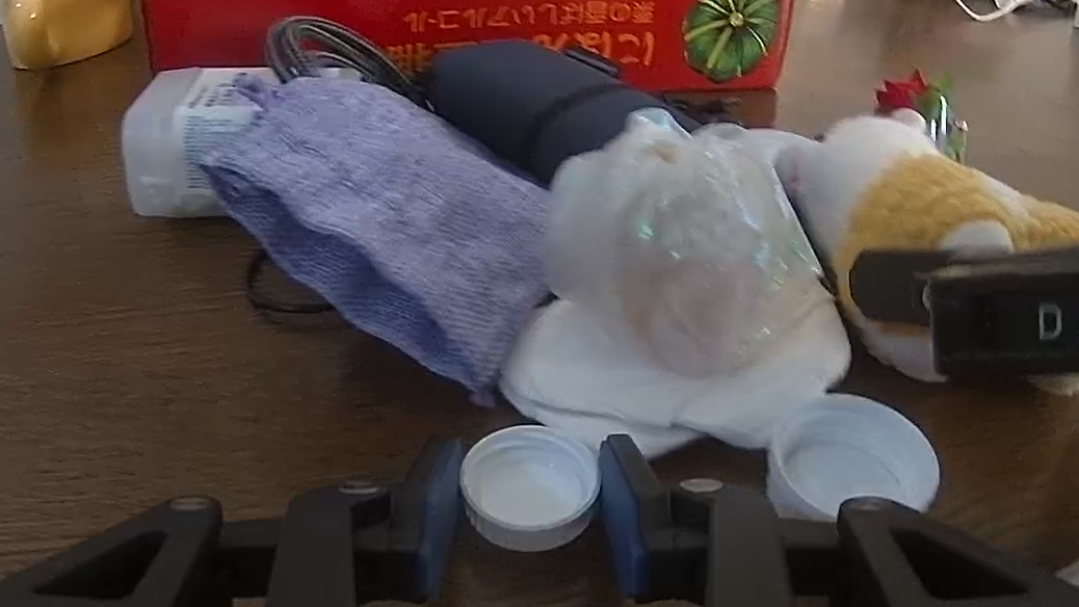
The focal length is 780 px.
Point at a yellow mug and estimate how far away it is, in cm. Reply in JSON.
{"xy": [67, 8], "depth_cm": 41.4}
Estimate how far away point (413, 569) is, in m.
0.095
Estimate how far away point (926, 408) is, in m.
0.197
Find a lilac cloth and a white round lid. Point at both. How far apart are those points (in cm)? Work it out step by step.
Lilac cloth: at (367, 201), depth ≈ 18.7 cm
White round lid: at (835, 449), depth ≈ 17.2 cm
Offset in the image plane ≈ 12.7 cm
Depth offset = 18.7 - 17.2 = 1.5 cm
Distance = √(offset in the image plane² + depth offset²) = √(12.7² + 1.5²) = 12.8 cm
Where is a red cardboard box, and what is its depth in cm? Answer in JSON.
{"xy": [690, 8], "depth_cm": 36.9}
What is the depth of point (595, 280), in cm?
18.2
